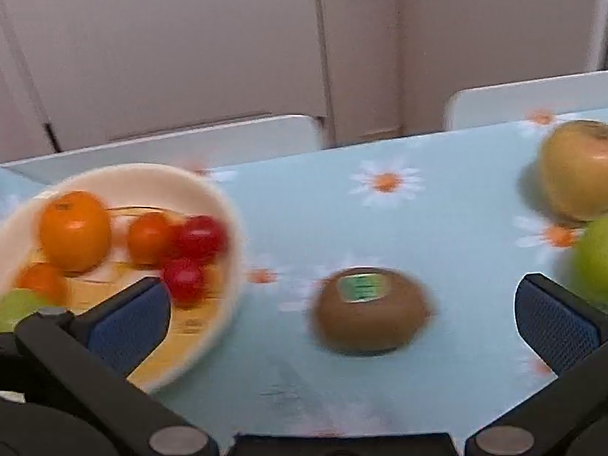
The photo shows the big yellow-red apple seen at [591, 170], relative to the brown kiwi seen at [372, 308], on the right.
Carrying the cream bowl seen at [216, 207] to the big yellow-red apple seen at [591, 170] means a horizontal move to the right in the frame.
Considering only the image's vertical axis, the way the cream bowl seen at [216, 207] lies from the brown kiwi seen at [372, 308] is up.
